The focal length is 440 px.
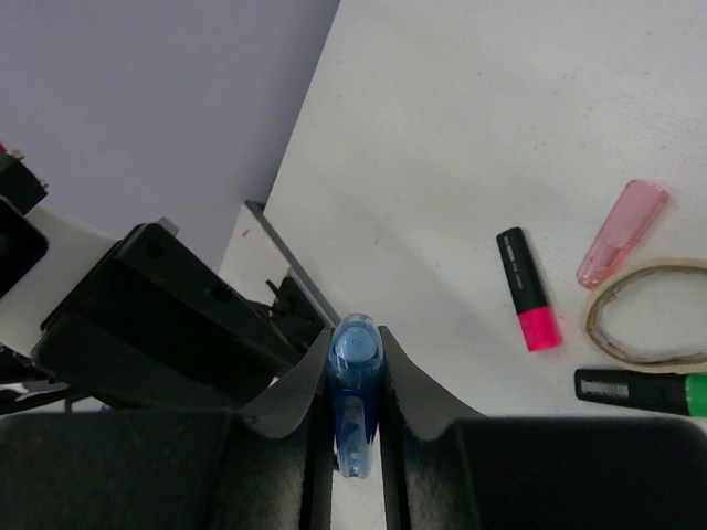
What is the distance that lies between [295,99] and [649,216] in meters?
0.55

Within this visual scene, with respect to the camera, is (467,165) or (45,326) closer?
(45,326)

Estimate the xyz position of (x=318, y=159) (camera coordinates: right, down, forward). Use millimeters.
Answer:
(-61, -158, 611)

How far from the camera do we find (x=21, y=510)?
0.098 feet

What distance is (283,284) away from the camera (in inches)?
25.11

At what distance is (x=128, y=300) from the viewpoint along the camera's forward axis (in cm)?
17.7

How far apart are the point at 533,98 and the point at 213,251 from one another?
0.59m

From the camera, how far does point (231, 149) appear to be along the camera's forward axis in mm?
687

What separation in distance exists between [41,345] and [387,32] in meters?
0.49

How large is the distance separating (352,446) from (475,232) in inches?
13.10

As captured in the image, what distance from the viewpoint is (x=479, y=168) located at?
0.41 meters

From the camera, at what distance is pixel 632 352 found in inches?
12.16

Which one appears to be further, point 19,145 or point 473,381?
point 19,145

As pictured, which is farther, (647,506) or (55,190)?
(55,190)

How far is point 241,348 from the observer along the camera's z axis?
0.625 feet

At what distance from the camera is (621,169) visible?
0.32 meters

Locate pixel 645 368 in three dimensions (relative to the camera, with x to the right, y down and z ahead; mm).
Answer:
(190, 65, 289)

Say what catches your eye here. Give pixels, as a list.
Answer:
- tan rubber band (646, 315)
